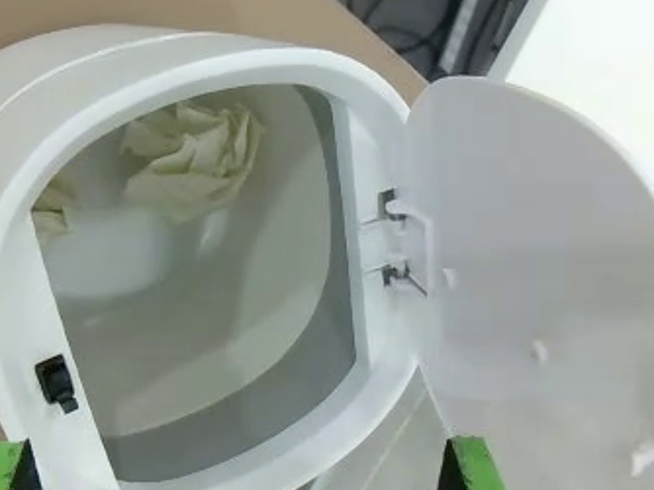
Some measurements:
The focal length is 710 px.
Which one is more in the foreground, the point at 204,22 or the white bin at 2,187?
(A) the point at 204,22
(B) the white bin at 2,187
B

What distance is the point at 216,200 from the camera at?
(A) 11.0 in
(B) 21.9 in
A

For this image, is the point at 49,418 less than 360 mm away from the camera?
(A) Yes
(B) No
A

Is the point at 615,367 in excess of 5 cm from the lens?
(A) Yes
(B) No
A

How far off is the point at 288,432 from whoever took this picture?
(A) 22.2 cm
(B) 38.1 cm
A

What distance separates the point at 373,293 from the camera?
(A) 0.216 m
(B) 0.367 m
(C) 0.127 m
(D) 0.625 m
A

